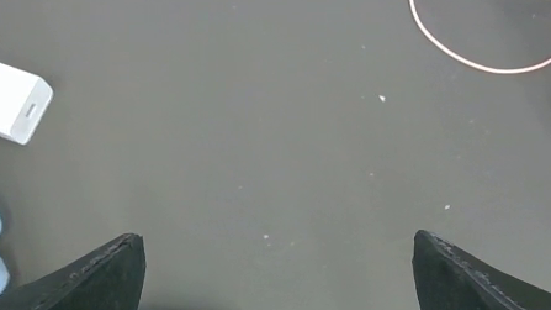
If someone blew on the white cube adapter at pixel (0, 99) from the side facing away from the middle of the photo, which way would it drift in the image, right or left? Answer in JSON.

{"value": "right"}

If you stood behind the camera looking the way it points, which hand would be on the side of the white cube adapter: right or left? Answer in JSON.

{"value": "left"}

